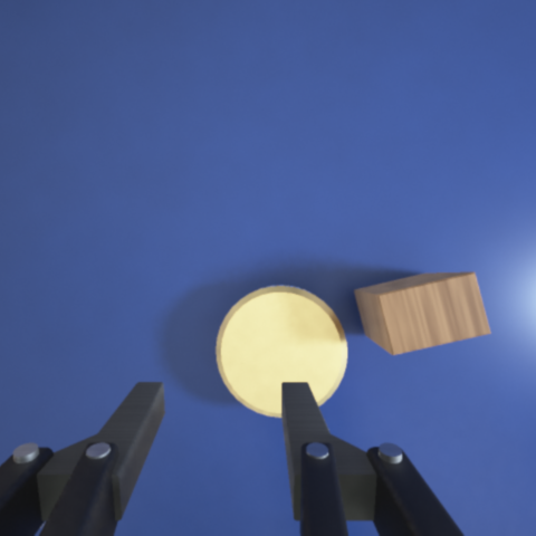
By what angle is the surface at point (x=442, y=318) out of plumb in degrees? 90 degrees.
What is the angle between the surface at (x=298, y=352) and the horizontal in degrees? 0 degrees.
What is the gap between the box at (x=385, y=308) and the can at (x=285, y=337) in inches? 0.7 inches.
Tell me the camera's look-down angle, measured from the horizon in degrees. 87 degrees.
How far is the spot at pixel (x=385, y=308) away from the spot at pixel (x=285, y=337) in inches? 2.7 inches.
